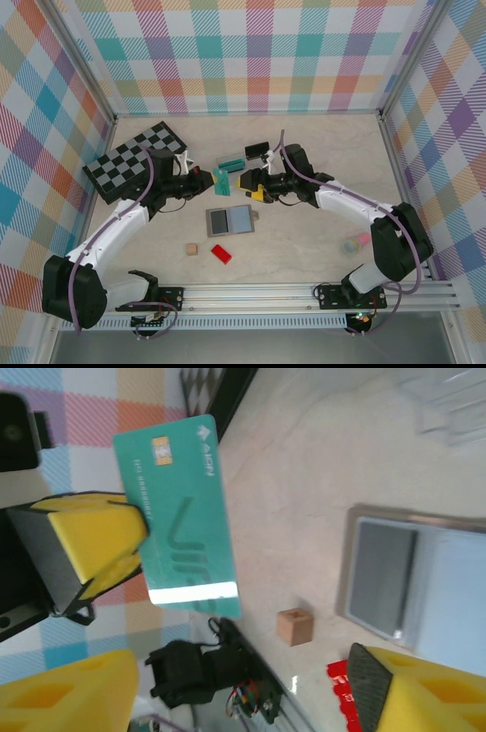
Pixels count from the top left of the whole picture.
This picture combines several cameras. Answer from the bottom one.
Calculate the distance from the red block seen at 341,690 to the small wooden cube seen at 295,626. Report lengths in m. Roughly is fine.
It comes to 0.08 meters.

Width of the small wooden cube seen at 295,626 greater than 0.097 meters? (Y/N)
N

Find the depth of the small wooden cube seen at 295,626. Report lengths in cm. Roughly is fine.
The small wooden cube seen at 295,626 sits about 32 centimeters away.

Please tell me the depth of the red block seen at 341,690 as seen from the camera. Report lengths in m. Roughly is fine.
0.27 meters, roughly.

